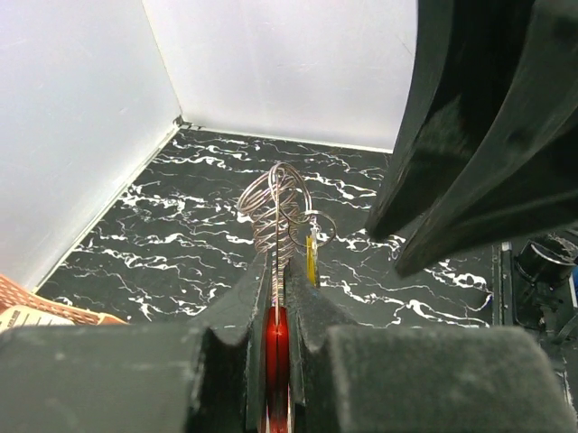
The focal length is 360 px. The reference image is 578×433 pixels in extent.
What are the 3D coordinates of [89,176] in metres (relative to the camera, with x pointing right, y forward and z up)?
(-0.384, 0.701, 0.085)

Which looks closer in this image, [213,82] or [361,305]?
[361,305]

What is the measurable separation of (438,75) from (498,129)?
0.032 metres

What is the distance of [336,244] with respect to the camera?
58.8 centimetres

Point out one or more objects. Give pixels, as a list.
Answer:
- small yellowish key (311, 257)
- wire ring (281, 203)

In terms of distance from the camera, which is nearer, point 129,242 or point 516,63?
point 516,63

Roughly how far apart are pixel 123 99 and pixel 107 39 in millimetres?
117

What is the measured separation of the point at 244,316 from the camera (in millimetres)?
81

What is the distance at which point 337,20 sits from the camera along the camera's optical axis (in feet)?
1.999

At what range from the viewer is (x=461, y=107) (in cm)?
14.8

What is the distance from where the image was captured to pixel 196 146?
82.3cm

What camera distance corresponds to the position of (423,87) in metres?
0.145

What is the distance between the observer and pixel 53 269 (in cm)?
62.8

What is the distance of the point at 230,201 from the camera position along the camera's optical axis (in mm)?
687

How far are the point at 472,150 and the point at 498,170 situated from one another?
5.3cm

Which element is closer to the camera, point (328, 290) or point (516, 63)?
point (516, 63)

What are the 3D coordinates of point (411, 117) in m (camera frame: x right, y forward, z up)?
(0.056, 0.154, 0.044)

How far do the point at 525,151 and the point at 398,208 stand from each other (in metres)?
0.070
